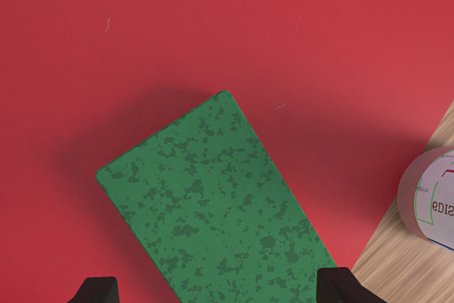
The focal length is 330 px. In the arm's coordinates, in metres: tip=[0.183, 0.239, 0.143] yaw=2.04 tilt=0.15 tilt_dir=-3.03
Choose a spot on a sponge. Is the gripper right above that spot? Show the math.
Sponge: pixel (219, 223)
Spot straight below the gripper: (209, 236)
Error right in the image: about 0.005 m
Error up in the image: about 0.005 m
Image right, in the arm's axes = (cos(yaw), sin(yaw)) = (cos(2.04), sin(2.04)) = (-0.452, 0.892)
Image up, in the arm's axes = (-sin(yaw), cos(yaw)) = (-0.892, -0.452)
Move = error right * image right + error up * image up = 0.005 * (-0.452, 0.892) + 0.005 * (-0.892, -0.452) = (-0.007, 0.002) m
New position = tip + move = (0.183, 0.239) + (-0.007, 0.002) = (0.176, 0.241) m
Length of the move = sqrt((-0.007)^2 + 0.002^2) = 0.007 m
Lined up (within 0.02 m)? 0.007 < 0.02, so yes
